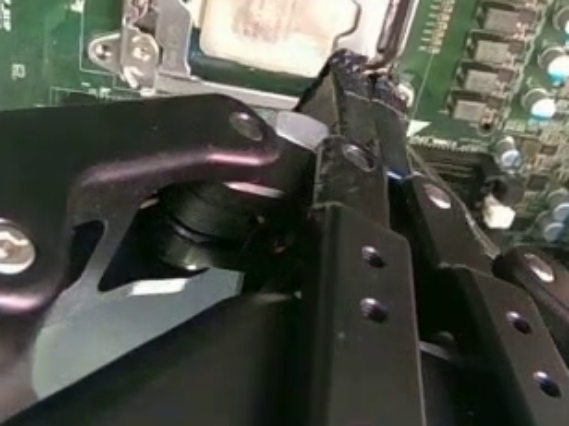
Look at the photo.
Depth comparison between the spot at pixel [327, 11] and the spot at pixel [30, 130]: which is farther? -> The spot at pixel [327, 11].
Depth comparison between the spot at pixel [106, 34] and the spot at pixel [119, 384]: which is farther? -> The spot at pixel [106, 34].
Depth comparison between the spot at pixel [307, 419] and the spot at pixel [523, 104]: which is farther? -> The spot at pixel [523, 104].
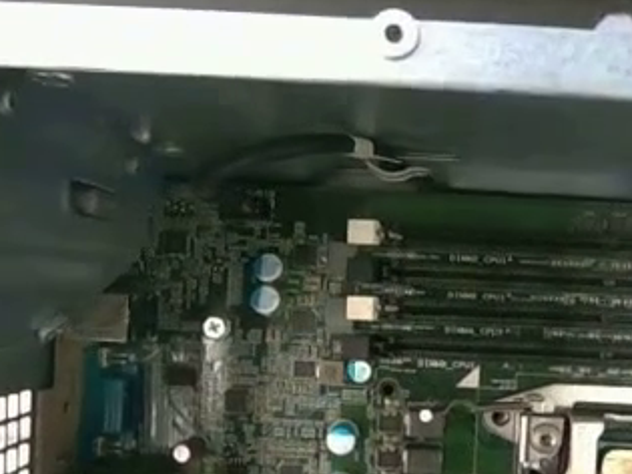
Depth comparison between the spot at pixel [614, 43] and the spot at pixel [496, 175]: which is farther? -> The spot at pixel [496, 175].
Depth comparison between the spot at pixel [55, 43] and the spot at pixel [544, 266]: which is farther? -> The spot at pixel [544, 266].
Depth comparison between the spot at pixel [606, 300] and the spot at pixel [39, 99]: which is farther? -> The spot at pixel [606, 300].
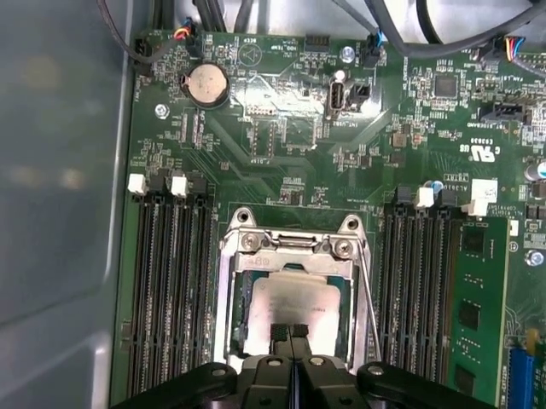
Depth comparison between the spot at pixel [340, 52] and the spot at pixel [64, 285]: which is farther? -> The spot at pixel [340, 52].
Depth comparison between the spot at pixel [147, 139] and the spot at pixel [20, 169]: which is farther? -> The spot at pixel [147, 139].
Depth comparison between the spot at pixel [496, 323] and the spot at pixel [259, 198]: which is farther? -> The spot at pixel [259, 198].
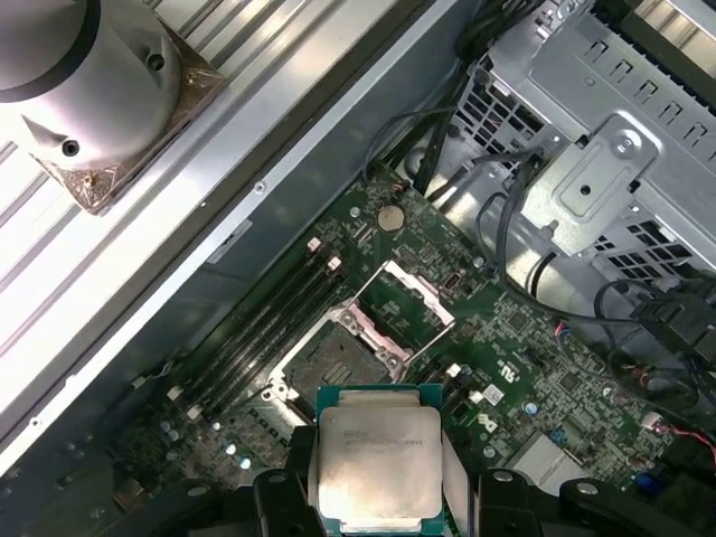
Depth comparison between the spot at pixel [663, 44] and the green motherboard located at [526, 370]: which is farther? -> The green motherboard located at [526, 370].
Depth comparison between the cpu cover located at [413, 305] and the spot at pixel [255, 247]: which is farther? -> The cpu cover located at [413, 305].
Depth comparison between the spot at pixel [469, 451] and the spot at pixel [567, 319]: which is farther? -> The spot at pixel [567, 319].
